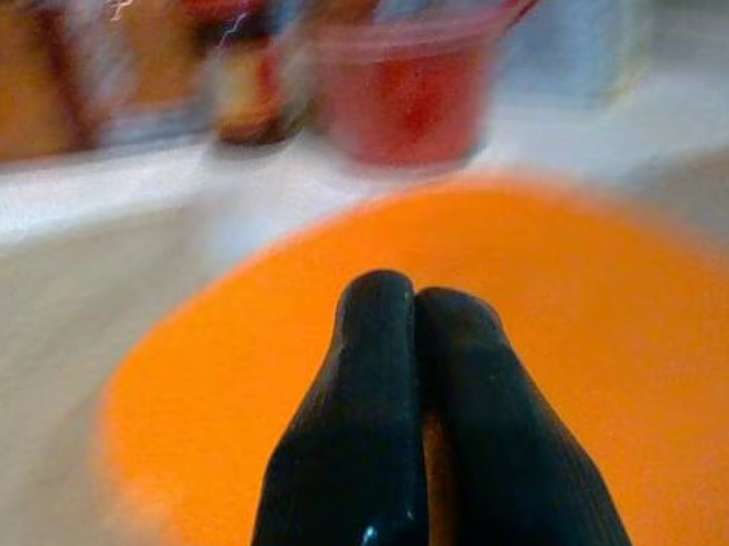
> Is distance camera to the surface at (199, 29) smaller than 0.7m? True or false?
True.
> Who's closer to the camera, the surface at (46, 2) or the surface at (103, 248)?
The surface at (103, 248).
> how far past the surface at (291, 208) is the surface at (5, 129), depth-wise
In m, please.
About 0.081m.
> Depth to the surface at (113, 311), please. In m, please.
About 0.275m.
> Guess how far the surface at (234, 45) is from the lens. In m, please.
About 0.398m.
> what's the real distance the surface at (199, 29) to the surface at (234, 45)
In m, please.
About 0.025m.
